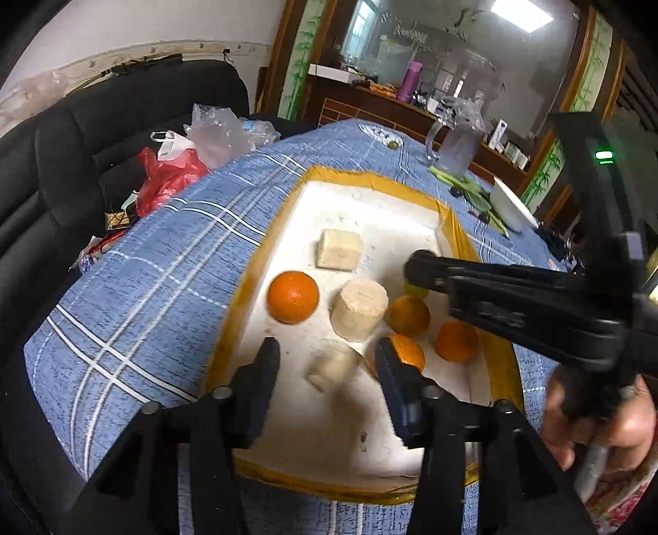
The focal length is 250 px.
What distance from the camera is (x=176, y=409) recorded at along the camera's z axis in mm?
67

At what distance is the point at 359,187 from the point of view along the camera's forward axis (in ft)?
0.945

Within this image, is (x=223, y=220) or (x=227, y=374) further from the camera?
(x=223, y=220)

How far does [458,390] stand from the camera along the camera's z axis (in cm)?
16.4

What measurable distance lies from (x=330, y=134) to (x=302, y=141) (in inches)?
4.32

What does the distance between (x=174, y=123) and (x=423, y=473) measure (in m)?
1.070

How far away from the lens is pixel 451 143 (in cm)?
44.8

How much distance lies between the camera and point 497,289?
0.261ft

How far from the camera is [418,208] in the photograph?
29.3 cm

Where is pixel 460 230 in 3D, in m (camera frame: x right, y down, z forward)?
(0.152, -0.053, 0.258)

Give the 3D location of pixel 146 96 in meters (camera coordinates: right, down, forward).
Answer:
(-0.630, -0.628, 0.533)

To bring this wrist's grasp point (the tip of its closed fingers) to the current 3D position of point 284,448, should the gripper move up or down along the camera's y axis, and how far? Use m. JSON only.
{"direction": "down", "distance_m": 0.060}

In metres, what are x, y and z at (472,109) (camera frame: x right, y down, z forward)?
(0.682, -0.790, 0.853)

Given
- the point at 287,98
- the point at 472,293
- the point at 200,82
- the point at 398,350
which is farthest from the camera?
the point at 287,98

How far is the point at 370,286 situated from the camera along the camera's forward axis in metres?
0.179

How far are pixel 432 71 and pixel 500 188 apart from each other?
3.247 feet

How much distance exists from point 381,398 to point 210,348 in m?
0.113

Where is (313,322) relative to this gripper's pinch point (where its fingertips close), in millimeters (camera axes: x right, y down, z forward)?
(-9, -3, 46)

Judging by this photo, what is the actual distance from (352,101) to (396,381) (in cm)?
128.4

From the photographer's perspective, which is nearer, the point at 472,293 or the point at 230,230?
the point at 472,293

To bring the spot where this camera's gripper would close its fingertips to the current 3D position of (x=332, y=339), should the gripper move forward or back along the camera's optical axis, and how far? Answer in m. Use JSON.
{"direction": "forward", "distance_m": 0.041}

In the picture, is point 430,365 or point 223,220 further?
point 223,220

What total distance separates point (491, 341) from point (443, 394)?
13.4 cm

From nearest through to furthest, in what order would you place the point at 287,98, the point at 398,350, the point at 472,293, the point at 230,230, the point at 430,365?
1. the point at 472,293
2. the point at 398,350
3. the point at 430,365
4. the point at 230,230
5. the point at 287,98

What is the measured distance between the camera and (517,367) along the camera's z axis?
0.444 ft

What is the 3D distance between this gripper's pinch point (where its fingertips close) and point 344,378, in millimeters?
37

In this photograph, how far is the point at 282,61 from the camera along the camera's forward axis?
103.1cm
